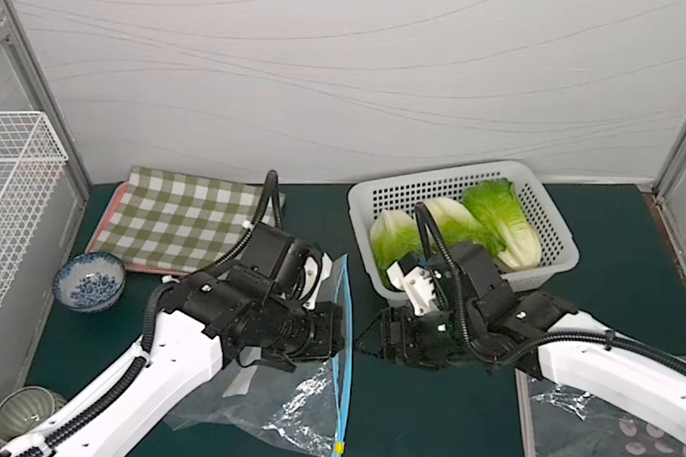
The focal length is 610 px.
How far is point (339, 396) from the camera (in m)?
0.776
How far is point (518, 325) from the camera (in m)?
0.618
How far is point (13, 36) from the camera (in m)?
0.966
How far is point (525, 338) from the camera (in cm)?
60.2
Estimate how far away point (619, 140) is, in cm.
118.1
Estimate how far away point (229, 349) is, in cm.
55.4
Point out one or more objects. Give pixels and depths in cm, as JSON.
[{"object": "blue white porcelain bowl", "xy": [91, 282], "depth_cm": 107.1}, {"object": "green checkered cloth", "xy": [166, 221], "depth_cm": 117.6}]
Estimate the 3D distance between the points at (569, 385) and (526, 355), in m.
0.047
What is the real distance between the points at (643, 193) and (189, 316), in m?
1.038
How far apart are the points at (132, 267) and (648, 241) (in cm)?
97.3
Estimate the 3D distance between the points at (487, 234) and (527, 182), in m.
0.156
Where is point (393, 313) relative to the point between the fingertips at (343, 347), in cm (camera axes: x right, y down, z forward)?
6.1, -5.1, -5.9
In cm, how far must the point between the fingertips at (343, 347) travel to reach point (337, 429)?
10.3
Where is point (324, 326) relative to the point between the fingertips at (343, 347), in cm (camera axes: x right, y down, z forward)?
-2.1, -4.1, -9.6
